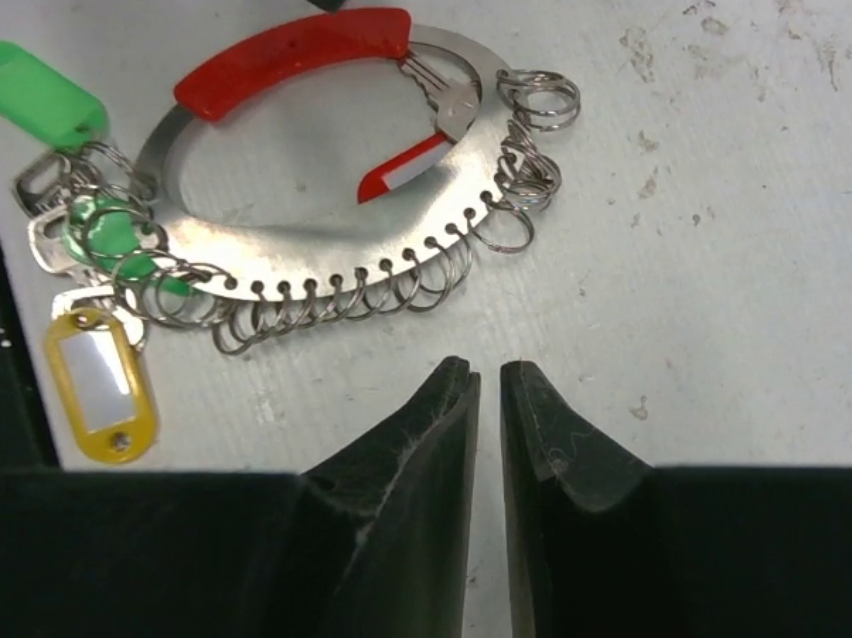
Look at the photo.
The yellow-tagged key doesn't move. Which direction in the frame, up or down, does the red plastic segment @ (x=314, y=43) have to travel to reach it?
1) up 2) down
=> 2) down
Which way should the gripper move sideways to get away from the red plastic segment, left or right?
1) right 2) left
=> 1) right
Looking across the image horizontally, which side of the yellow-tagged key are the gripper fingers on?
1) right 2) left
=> 1) right
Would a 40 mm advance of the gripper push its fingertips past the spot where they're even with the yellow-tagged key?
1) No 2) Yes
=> 2) Yes
